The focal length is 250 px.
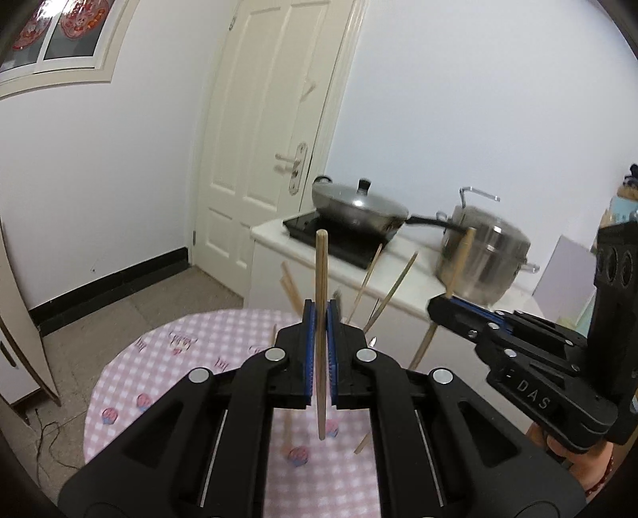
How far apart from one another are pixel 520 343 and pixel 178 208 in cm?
182.8

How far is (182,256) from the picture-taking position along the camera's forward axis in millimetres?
1683

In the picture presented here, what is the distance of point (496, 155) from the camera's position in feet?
2.361

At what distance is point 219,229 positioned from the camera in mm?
1486

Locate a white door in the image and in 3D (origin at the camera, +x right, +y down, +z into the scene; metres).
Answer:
(263, 131), at (-0.295, -0.586, 1.149)

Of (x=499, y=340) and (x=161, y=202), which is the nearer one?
(x=499, y=340)

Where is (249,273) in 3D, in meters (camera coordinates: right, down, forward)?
(-0.219, 0.083, 0.733)

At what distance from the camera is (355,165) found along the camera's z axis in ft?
3.259

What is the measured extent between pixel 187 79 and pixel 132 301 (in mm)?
1420

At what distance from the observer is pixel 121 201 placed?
1.089m

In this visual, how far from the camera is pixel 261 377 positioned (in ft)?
0.222

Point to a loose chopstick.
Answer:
[363, 444]

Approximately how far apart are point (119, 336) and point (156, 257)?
690 mm

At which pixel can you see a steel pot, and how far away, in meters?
(483,259), 0.543 meters

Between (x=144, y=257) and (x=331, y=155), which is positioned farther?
(x=144, y=257)

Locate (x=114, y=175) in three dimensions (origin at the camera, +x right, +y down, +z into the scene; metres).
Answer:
(-1.168, -0.396, 0.987)

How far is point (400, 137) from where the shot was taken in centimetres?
87.6

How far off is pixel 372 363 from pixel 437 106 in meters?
1.003

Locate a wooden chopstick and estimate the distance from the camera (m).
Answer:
[321, 279], 0.114 m

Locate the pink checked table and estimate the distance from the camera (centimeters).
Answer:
[160,358], 31.1 centimeters

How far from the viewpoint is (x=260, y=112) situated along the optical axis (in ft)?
3.693

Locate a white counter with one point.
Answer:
[415, 279]

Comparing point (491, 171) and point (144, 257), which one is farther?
point (144, 257)
